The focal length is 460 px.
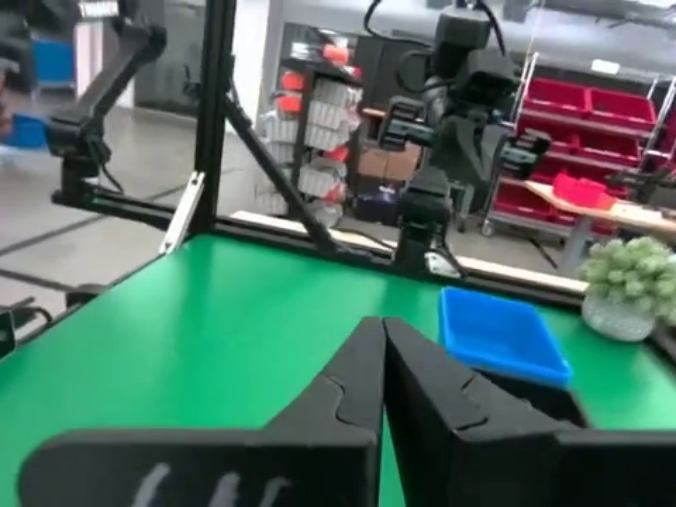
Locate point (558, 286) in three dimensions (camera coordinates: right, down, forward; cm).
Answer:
(37.9, 5.7, 78.7)

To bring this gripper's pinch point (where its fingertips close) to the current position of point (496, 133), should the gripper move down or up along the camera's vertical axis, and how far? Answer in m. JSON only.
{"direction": "up", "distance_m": 0.142}

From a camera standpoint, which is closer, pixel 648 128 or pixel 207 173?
pixel 207 173

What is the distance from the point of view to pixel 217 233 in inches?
30.90

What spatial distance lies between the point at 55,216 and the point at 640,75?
15.832 feet

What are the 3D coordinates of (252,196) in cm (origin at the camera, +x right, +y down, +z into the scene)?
(-67.7, -45.1, 362.9)

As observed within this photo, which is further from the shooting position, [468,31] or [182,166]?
[182,166]

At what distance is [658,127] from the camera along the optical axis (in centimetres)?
382.3

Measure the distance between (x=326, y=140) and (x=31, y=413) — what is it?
2.475m

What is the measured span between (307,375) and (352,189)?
10.944 ft

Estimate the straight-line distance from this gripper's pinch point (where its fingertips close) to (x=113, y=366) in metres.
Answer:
0.380

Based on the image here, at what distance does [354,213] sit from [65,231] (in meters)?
2.037

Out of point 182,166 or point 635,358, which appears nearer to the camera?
point 635,358

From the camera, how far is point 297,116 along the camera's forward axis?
258.7 centimetres

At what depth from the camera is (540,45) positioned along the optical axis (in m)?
4.503

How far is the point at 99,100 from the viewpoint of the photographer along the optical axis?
2.443 ft

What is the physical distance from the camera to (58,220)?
118.97 inches

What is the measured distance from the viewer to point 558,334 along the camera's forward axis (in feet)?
2.141

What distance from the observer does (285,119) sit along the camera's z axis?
2.595 m

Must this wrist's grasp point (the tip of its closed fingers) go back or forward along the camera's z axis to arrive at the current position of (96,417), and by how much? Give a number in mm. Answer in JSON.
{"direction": "forward", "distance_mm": 242}

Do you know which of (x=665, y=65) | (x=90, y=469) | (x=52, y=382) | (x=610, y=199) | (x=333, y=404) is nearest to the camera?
(x=90, y=469)

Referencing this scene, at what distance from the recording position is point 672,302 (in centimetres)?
60.8

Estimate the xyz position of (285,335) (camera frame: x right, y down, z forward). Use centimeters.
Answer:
(-6.0, 9.3, 51.7)

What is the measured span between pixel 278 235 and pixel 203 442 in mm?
771

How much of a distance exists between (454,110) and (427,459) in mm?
460

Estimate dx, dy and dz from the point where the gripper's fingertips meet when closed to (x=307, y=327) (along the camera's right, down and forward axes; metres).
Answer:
(-0.046, 0.069, 0.438)

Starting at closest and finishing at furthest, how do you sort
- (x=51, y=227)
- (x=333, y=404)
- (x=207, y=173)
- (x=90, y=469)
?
(x=90, y=469)
(x=333, y=404)
(x=207, y=173)
(x=51, y=227)
